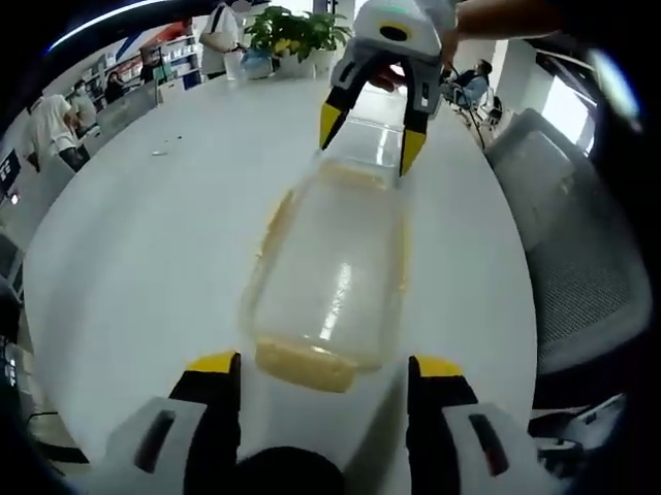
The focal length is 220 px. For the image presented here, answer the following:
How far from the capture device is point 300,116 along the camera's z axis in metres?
0.339

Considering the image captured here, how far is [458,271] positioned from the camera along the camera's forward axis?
0.173 m

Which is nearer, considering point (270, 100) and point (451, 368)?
point (451, 368)

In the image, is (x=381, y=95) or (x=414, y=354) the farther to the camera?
(x=381, y=95)

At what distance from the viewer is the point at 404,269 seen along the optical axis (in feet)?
0.562

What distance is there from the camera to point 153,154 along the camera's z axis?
290 mm

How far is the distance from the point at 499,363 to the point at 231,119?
540 mm

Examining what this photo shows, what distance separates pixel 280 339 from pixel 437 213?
0.195 metres

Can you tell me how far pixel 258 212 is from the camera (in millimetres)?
199

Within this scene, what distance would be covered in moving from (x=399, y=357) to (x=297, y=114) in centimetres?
40.4

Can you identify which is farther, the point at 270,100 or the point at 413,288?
the point at 270,100

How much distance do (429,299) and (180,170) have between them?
343 millimetres

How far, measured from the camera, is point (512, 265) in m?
0.180

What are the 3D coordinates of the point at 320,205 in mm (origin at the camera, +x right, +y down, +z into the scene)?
(-6, -48, 206)

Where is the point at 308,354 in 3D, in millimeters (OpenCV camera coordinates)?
(-12, 62, 127)

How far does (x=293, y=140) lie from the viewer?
0.917 feet

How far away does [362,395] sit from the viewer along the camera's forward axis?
11.9cm
